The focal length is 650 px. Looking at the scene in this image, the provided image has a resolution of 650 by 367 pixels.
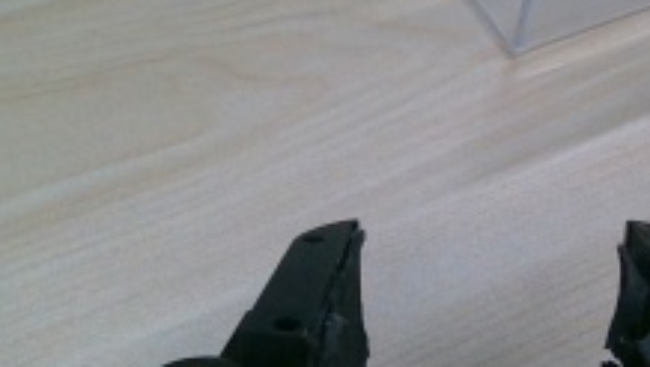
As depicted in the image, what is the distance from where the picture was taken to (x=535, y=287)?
0.507 feet

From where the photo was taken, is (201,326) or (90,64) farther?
(90,64)

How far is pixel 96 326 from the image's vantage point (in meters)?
0.159

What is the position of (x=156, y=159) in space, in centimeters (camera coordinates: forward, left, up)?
(18.3, 4.4, 0.6)

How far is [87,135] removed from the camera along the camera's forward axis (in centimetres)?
18.9

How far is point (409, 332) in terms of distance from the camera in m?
0.151

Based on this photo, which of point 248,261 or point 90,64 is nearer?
point 248,261

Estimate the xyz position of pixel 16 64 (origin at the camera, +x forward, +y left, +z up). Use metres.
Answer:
(0.204, 0.086, 0.033)

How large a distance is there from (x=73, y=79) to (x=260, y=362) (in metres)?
0.148

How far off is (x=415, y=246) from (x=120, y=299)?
0.072 meters

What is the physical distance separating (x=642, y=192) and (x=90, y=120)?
0.500ft

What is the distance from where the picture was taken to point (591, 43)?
0.194m

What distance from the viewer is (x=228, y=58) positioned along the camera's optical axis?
0.656ft

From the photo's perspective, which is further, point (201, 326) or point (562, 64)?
point (562, 64)

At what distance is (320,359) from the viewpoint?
7.6cm

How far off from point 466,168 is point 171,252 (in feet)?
0.260

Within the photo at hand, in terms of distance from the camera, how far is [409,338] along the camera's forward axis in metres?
0.151

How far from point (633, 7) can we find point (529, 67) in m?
0.044

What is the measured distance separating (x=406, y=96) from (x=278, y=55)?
0.040 m

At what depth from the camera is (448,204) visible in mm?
169

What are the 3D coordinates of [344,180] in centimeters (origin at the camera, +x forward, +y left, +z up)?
(17.5, -0.6, 0.1)
